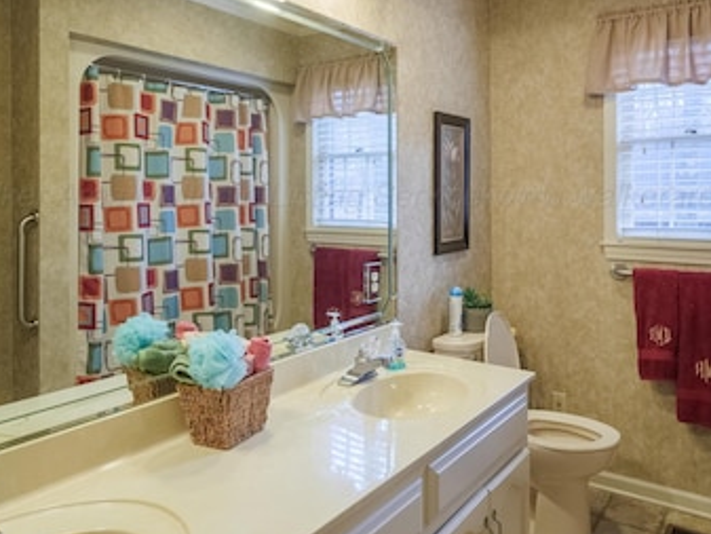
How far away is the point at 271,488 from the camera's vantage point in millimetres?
1156

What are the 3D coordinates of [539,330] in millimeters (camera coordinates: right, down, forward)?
(948, 308, 2917)

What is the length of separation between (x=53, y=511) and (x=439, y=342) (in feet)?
5.49

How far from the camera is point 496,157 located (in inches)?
115

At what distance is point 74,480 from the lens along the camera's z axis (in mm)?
1216

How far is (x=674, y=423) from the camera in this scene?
263cm

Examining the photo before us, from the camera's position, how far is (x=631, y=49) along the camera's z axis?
2.43 metres

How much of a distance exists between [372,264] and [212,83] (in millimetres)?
921

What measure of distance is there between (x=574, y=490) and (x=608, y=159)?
4.79ft

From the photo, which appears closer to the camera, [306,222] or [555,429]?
[306,222]

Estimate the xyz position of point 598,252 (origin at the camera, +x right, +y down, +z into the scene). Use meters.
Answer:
(1.18, -0.08, 2.70)

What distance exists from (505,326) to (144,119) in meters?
1.83

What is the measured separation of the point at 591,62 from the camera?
2.53m

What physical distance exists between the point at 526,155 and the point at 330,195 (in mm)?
1331

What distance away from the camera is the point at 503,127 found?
288 centimetres

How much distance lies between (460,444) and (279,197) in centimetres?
91

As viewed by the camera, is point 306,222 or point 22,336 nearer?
point 22,336

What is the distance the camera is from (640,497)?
2758 millimetres

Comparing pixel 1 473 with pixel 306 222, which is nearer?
pixel 1 473

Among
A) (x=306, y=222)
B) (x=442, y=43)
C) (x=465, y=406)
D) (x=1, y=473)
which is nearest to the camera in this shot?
(x=1, y=473)

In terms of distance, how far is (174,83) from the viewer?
4.78ft

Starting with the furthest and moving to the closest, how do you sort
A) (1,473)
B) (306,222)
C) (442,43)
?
(442,43) → (306,222) → (1,473)

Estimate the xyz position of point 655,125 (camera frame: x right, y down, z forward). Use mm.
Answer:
(1390, -660, 2491)
